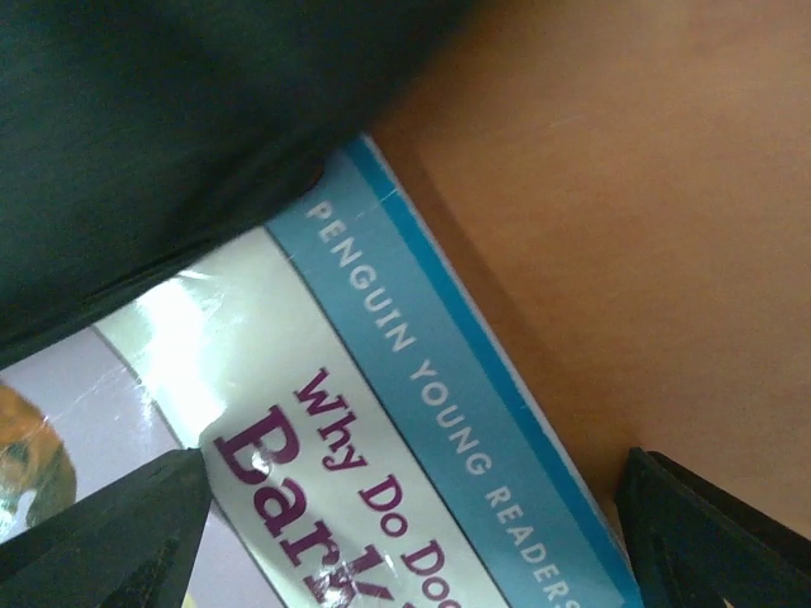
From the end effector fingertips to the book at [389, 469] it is 0.5 cm.
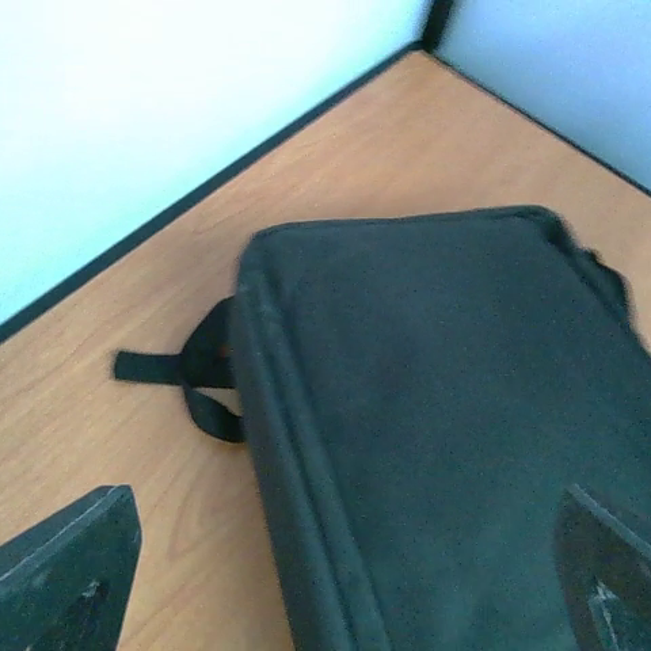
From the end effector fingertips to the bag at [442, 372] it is 24.5 cm.
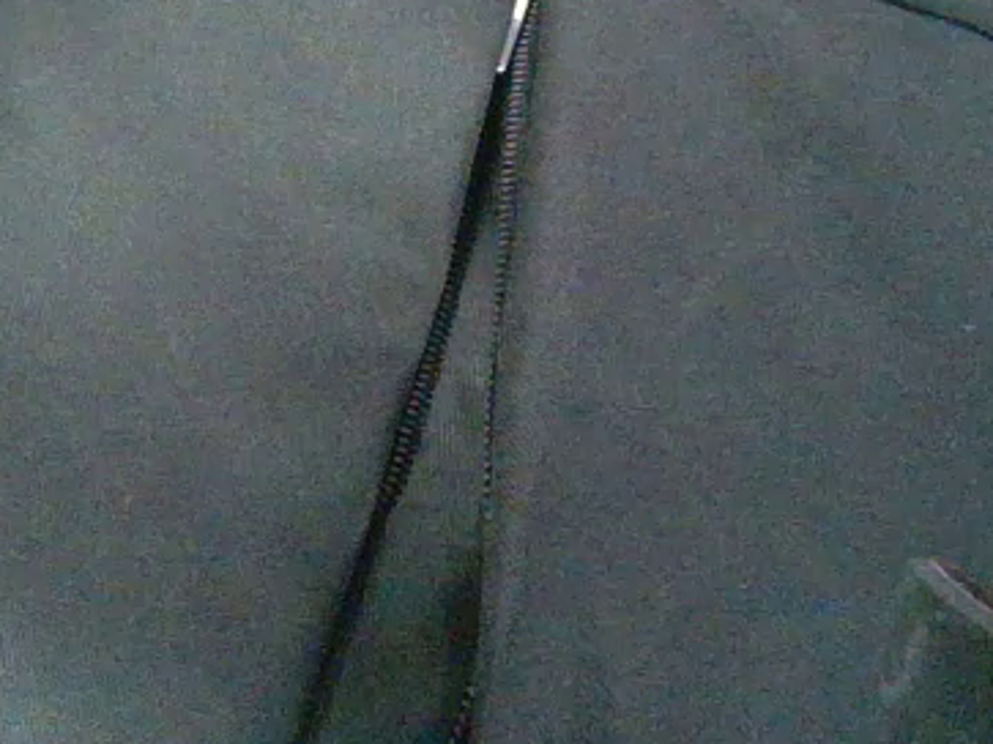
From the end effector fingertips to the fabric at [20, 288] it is 10.9 cm.
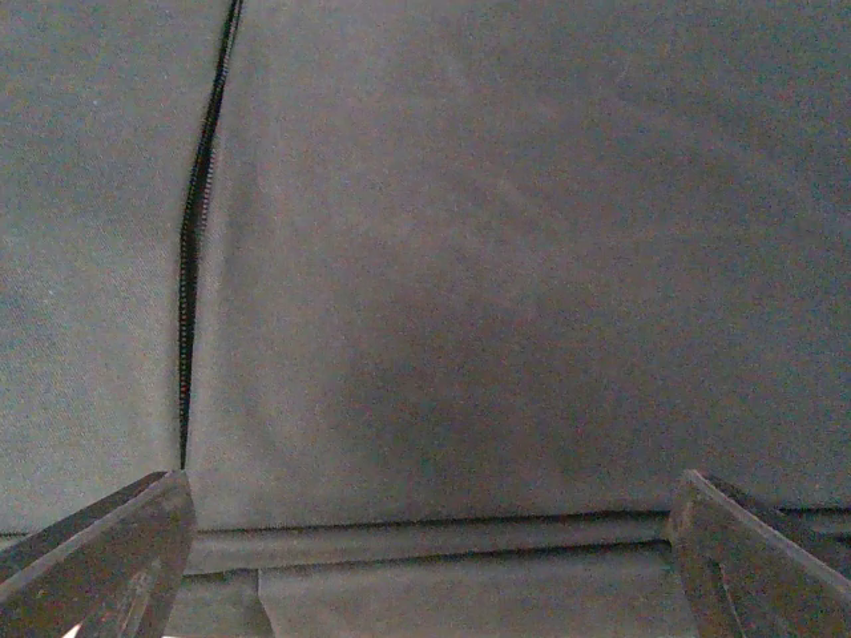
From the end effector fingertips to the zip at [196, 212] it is 11.6 cm.
